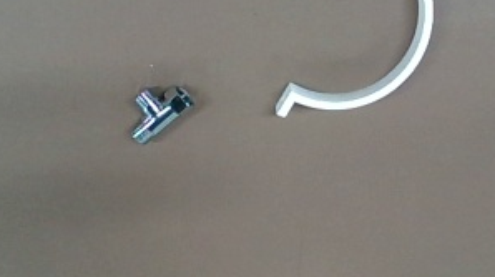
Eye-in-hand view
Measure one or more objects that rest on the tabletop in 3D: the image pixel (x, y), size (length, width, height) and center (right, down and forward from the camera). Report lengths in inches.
- silver metal tee fitting: [161, 110]; [2.4, 1.4, 0.7]; [-3.1, -1.0, 22.0] in

